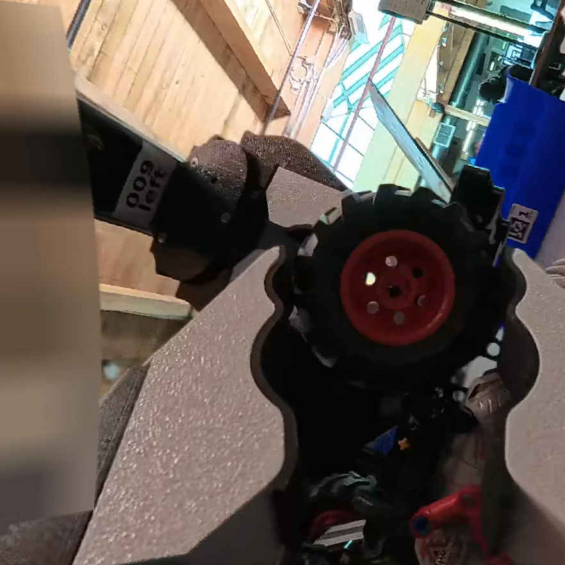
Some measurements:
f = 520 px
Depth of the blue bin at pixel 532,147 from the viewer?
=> 0.521 meters.
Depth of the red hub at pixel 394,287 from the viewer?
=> 0.132 meters.
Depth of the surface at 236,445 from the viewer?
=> 0.078 meters.
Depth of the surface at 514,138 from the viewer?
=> 0.524 meters.
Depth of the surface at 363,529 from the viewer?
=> 0.186 meters.
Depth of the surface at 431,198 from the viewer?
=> 0.123 meters.
